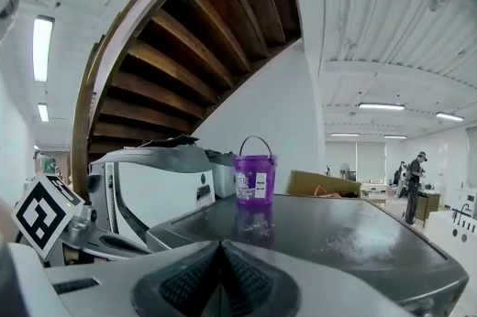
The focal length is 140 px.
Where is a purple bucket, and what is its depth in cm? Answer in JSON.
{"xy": [255, 171], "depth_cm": 44.5}
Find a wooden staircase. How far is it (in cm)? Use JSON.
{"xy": [192, 52], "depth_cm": 91.9}
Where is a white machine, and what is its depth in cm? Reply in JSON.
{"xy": [138, 188], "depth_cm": 48.5}
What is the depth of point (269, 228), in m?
0.29
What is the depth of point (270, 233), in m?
0.27
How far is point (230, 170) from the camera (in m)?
1.23
